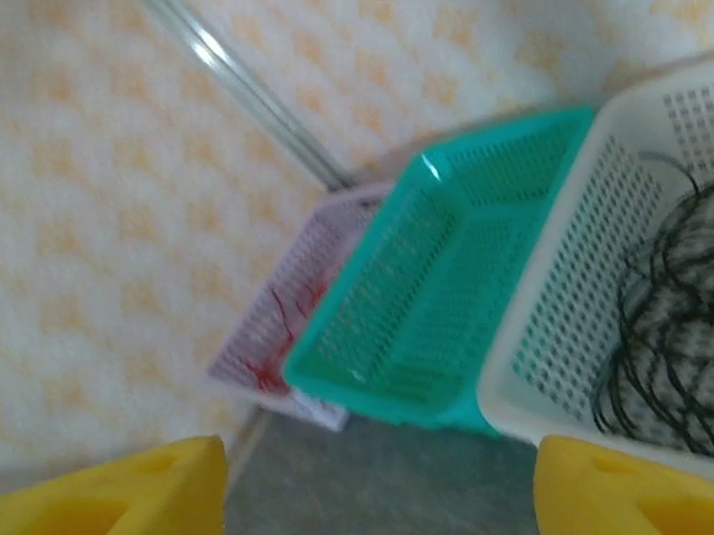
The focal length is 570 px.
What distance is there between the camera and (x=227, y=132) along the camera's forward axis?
2.750 feet

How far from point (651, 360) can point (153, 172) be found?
64.2cm

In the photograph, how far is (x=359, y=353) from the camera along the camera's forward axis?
64.7cm

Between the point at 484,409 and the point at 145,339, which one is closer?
the point at 484,409

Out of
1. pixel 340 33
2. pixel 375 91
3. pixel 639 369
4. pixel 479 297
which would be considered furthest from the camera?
pixel 375 91

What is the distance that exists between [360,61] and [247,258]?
0.333 meters

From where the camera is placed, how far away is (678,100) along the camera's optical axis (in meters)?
0.481

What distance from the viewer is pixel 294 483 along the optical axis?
0.648 meters

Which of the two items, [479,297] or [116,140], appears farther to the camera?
[116,140]

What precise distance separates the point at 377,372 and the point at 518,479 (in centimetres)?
22.7

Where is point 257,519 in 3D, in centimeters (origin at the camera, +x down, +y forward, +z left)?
(28.5, 65.0, 11.2)

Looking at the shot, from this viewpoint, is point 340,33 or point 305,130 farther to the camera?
point 305,130

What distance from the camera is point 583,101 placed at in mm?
581

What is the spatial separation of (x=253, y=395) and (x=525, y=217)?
1.268 feet

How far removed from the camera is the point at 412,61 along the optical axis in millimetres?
658

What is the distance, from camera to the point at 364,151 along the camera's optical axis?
0.854m

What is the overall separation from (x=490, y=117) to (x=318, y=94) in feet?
0.858

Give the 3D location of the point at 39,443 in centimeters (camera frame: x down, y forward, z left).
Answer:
(20.8, 68.7, 37.6)

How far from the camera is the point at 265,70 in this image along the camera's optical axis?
2.671 ft

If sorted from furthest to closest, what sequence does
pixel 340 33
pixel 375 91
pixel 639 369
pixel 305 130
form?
pixel 305 130 → pixel 375 91 → pixel 340 33 → pixel 639 369

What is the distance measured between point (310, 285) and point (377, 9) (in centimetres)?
43.5

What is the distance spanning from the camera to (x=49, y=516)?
0.072 metres

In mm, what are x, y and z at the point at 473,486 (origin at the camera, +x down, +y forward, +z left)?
(188, 485, -100)
